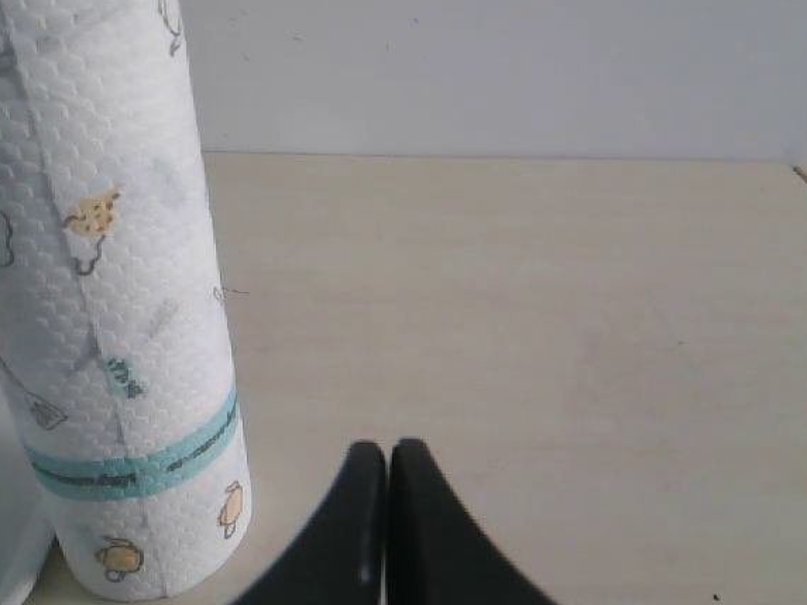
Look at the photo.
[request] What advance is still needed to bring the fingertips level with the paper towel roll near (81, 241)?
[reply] Roughly 0.095 m.
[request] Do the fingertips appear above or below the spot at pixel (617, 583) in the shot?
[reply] Above.
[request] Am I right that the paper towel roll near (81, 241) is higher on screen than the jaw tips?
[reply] Yes.
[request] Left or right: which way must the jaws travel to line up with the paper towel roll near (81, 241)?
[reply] left
